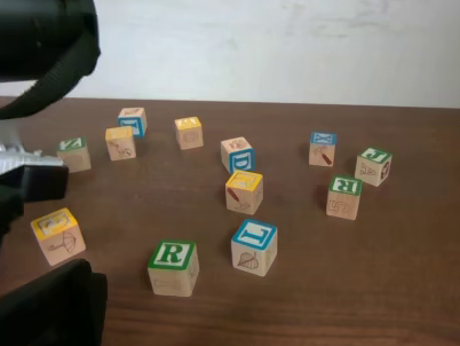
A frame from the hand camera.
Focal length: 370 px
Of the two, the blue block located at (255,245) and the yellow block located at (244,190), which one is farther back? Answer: yellow block
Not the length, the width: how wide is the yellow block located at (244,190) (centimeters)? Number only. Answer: 3.8
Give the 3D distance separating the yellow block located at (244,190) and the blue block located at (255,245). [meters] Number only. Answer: 0.082
